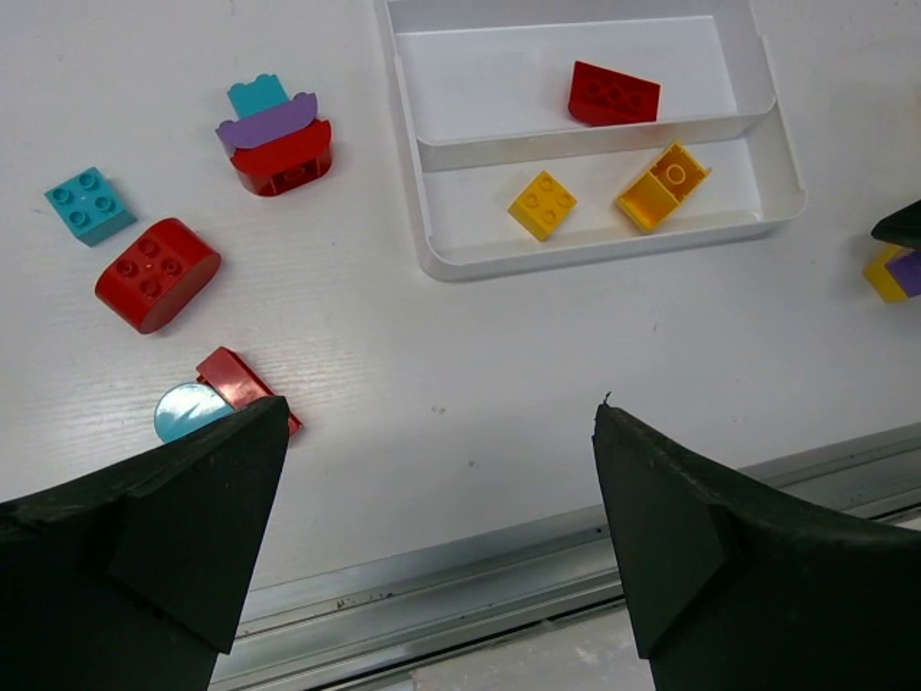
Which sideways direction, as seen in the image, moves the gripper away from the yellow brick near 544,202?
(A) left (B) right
(A)
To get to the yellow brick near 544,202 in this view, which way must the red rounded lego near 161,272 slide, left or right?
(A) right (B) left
(A)
